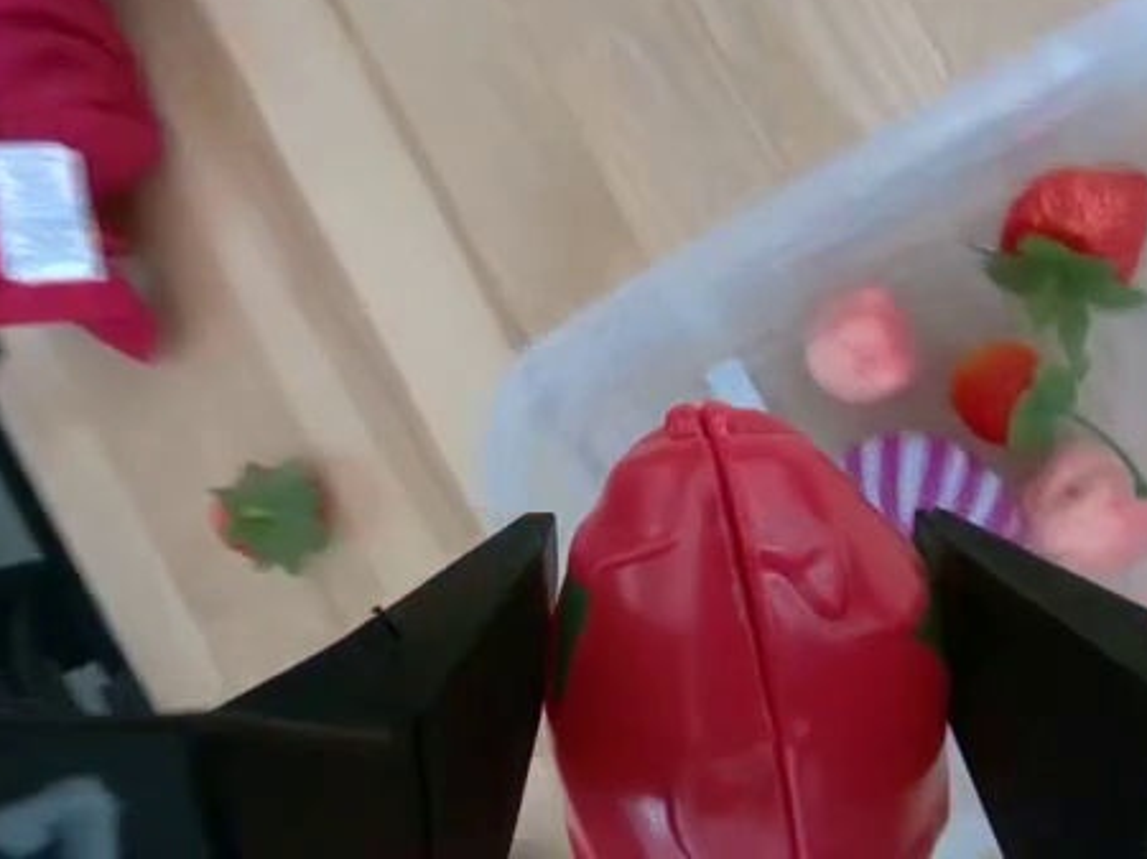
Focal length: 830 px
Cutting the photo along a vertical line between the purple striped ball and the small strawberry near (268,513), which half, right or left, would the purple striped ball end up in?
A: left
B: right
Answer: B: right
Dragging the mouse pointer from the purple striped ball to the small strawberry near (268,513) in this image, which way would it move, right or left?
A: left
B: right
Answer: A: left
